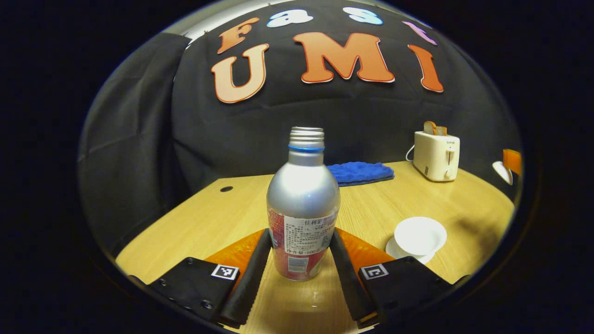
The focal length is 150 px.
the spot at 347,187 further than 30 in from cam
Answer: no
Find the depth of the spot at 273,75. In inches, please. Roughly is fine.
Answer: 15 in from the camera.
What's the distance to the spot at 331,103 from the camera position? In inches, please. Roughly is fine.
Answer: Its depth is about 16 in.
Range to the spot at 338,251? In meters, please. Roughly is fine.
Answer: That's 0.10 m.
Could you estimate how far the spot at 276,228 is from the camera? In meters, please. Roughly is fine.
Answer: The depth is 0.10 m.
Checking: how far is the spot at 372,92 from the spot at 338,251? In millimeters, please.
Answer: My estimate is 490 mm.
